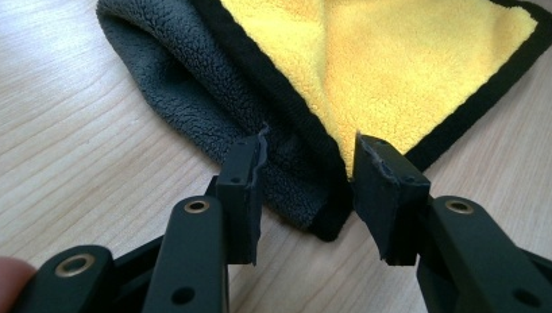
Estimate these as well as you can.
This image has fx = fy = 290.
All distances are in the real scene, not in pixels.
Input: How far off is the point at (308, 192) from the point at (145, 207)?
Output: 6.3 cm.
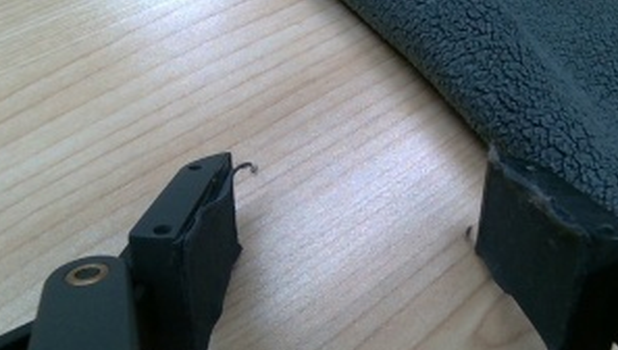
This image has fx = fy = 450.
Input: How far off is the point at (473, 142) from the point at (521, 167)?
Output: 3.3 cm.
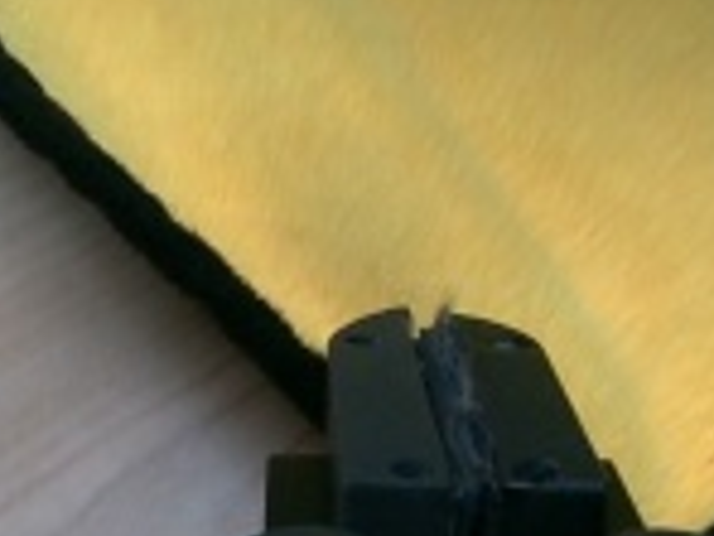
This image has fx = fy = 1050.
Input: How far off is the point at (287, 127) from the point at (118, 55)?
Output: 3.0 cm.
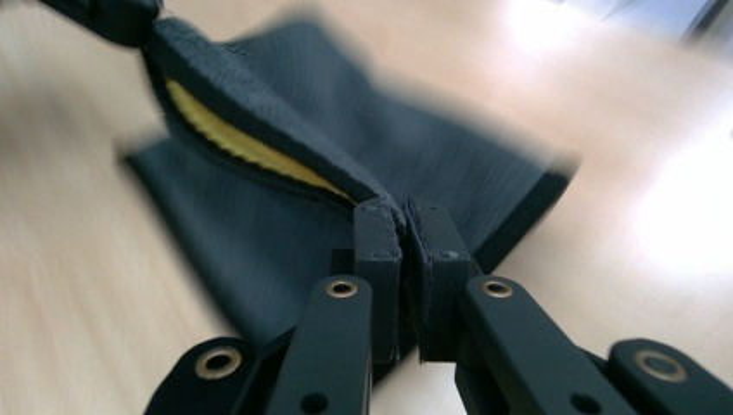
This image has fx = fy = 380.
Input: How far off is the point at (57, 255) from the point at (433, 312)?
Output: 20.8 cm.
